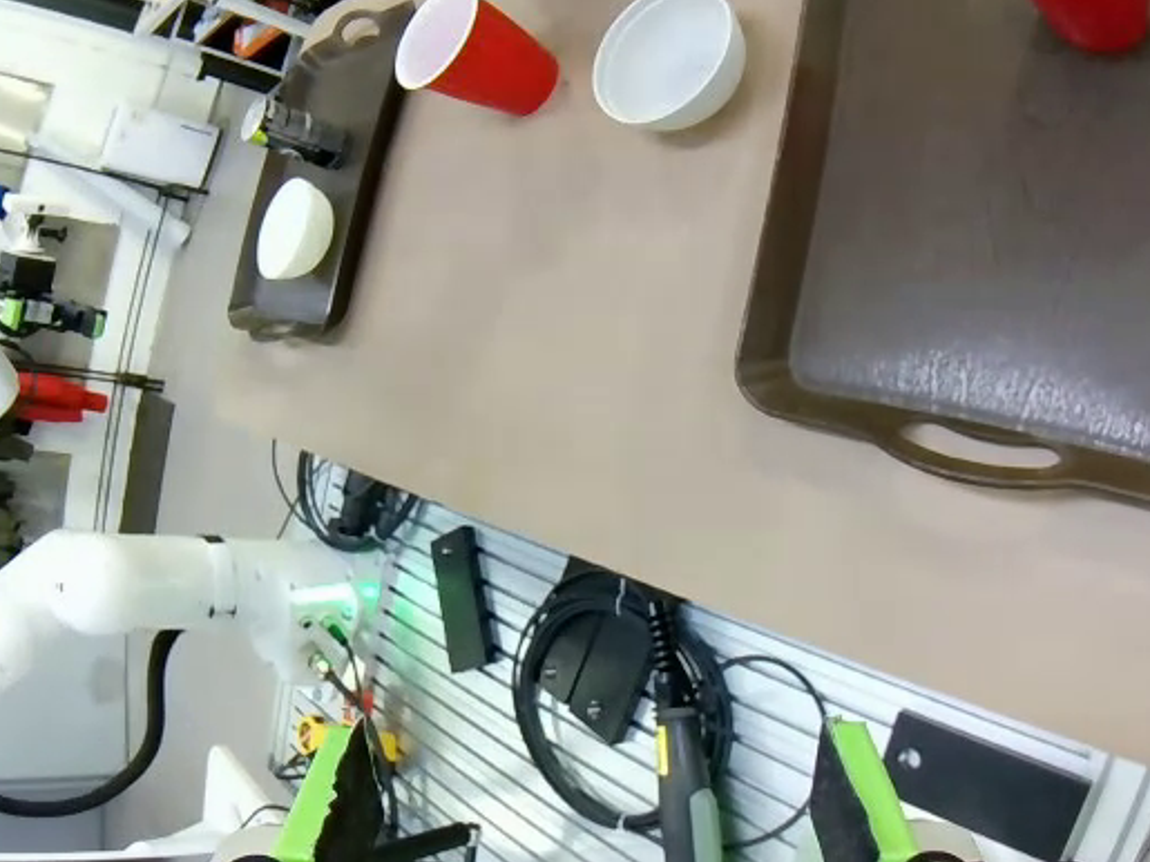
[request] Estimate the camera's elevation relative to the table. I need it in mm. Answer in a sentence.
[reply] The camera is at 414 mm.
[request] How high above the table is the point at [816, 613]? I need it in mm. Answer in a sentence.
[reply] Its height is 0 mm.
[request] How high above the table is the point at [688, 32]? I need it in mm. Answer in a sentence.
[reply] It's 16 mm up.
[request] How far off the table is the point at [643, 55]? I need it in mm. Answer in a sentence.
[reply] Its height is 23 mm.
